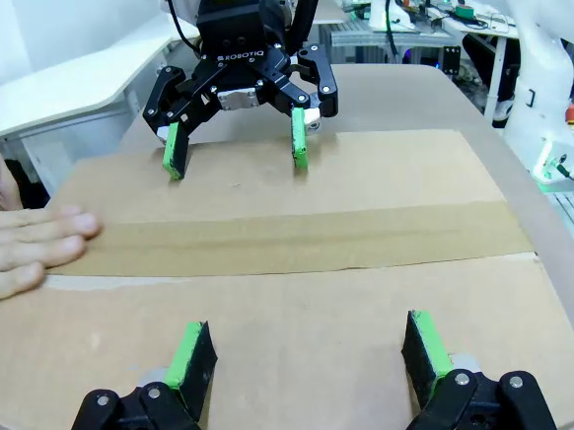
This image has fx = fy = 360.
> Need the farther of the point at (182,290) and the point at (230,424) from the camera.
The point at (182,290).
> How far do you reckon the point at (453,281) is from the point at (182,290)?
13.6 cm.
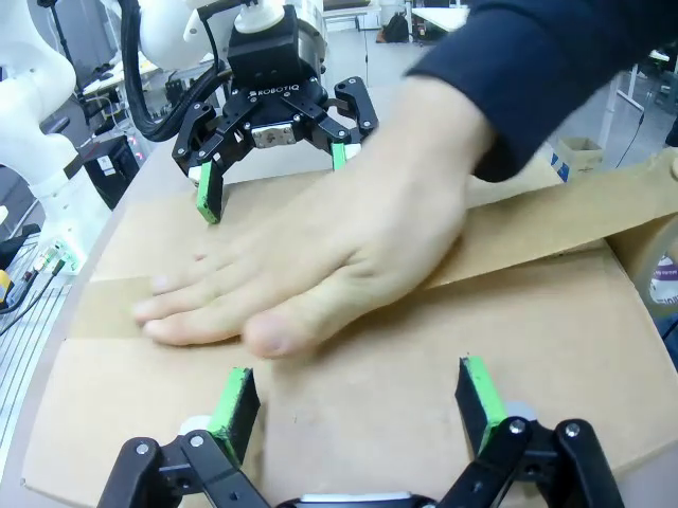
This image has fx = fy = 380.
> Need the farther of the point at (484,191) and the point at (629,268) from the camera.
The point at (484,191).
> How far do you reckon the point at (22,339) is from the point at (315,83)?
66.9 cm.
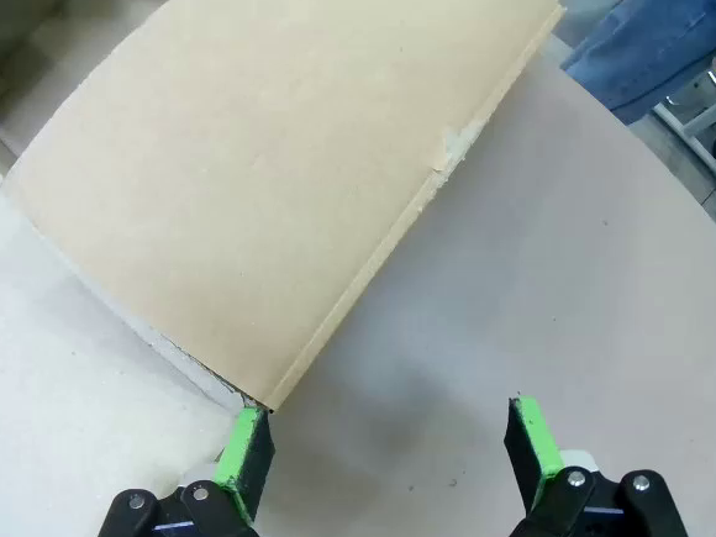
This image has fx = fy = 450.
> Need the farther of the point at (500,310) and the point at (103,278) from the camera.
The point at (500,310).
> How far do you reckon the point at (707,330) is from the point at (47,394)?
42.7 cm.
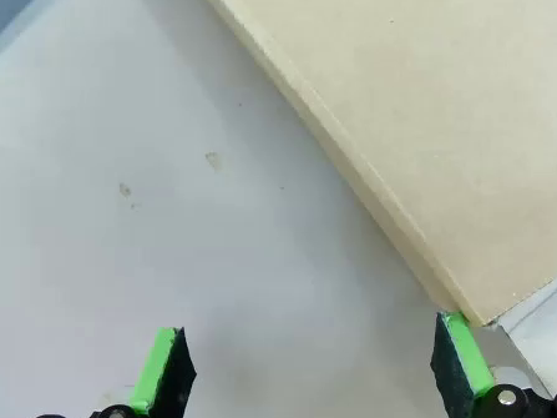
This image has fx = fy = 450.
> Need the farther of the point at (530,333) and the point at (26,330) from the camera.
The point at (26,330).
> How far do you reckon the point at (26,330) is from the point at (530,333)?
29.5 cm.
